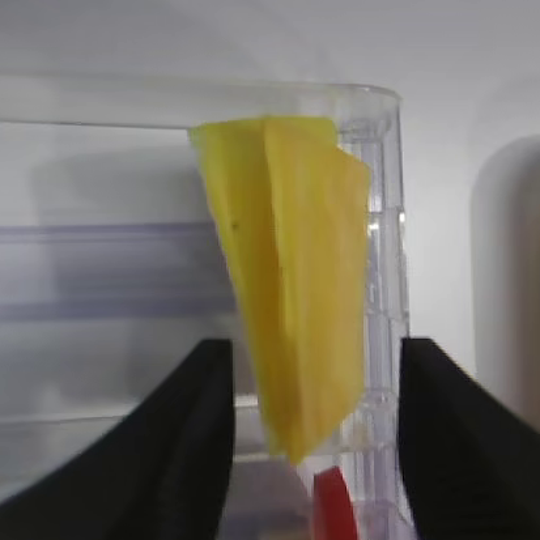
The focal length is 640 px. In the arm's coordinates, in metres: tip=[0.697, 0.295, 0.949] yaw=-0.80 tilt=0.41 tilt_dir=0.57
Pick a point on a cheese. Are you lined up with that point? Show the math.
Cheese: at (286, 273)
Going straight down, the gripper lands at: (302, 353)
Offset right in the image ≈ -0.004 m
Offset up in the image ≈ 0.019 m
Image right, in the arm's axes = (cos(yaw), sin(yaw)) = (cos(-0.80), sin(-0.80)) = (0.697, -0.717)
Image up, in the arm's axes = (-sin(yaw), cos(yaw)) = (0.717, 0.697)
Move = offset right × image right + offset up × image up = -0.004 × (0.697, -0.717) + 0.019 × (0.717, 0.697) = (0.011, 0.016) m
Target = tip + move = (0.697, 0.295) + (0.011, 0.016) = (0.708, 0.311) m
Length of the move = √(0.011² + 0.016²) = 0.019 m
Lined up (within 0.02 m)? 0.019 < 0.02, so yes
